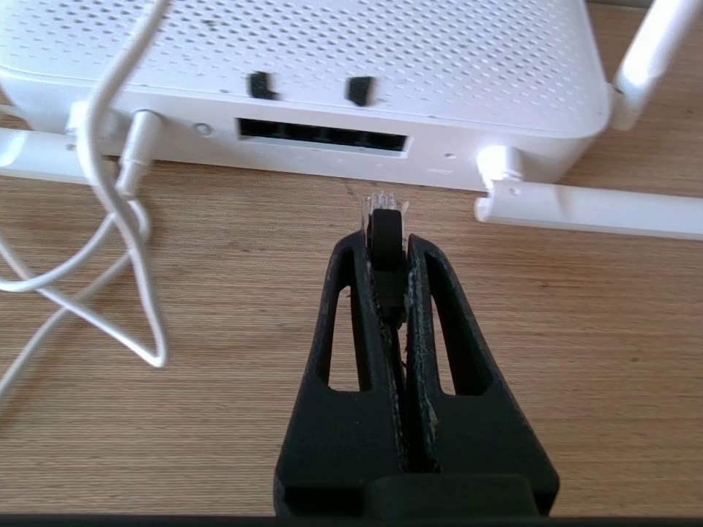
Operator: What depth would a depth sensor at the camera report for pixel x=160, y=144, in centimetres? Leave out the unit.
Robot: 16.2
Operator: Estimate the true distance between pixel x=436, y=482 and pixel x=483, y=79. (in centimetres) Leave out the unit.
Robot: 13.2
Operator: Relative to the camera, is pixel x=436, y=482 nearer than pixel x=151, y=74? (yes/no)
Robot: yes
Operator: Can you measure pixel x=326, y=116 to pixel x=160, y=144, in centimetres? Leave out the unit.
Robot: 6.0
Operator: Where along the depth axis is pixel x=358, y=253, counting from the camera, in centimetres? Leave out the unit.
Robot: 11.4
Operator: depth of pixel x=326, y=116
(in centimetres) Leave out the unit.
Robot: 14.6
